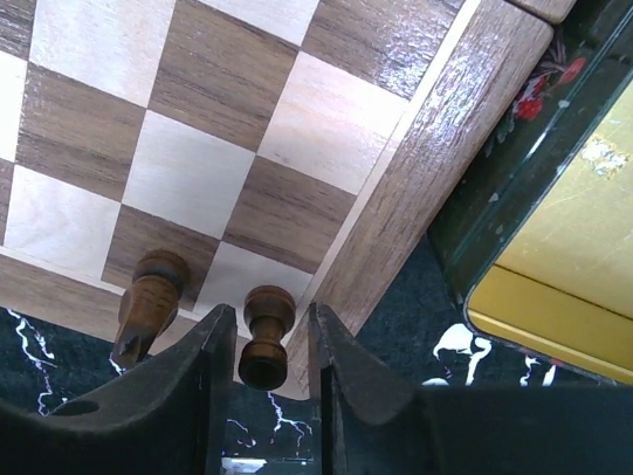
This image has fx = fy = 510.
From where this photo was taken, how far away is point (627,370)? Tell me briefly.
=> Roughly 152 mm.
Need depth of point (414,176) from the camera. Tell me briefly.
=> Roughly 141 mm from the viewpoint.
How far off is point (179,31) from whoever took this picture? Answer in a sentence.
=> Point (179,31) sits about 122 mm away.
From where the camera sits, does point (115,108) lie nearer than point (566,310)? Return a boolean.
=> True
